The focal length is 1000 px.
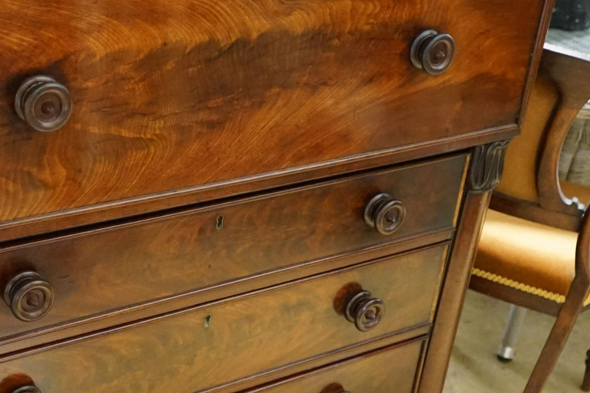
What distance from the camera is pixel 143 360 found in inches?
54.5

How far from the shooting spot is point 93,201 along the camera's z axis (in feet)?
3.83

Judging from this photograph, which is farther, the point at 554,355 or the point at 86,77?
the point at 554,355

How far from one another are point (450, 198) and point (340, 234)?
0.21 meters

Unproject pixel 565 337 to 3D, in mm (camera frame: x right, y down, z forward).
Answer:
(505, 267, 1942)

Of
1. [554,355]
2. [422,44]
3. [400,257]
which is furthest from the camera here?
[554,355]

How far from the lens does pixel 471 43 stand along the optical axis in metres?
1.42

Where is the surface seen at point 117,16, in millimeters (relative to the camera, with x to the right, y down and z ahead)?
(-192, -194, 1074)

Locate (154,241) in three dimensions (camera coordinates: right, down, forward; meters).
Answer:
(-0.18, 0.06, 1.29)

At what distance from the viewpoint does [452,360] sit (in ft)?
8.11

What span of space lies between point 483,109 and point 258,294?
0.42 m

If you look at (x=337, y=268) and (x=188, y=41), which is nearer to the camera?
(x=188, y=41)

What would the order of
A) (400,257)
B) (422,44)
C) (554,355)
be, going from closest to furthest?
(422,44) < (400,257) < (554,355)

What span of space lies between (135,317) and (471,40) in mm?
597

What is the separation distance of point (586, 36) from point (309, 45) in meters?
1.23

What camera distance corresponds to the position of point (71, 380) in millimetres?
1321

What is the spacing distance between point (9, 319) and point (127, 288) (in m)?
0.17

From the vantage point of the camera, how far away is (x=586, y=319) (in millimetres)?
2720

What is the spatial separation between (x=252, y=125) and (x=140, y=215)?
0.18m

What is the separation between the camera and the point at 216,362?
1477 millimetres

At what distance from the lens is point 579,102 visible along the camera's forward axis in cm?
169

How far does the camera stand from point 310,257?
58.6 inches

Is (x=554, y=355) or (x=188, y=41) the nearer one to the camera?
(x=188, y=41)
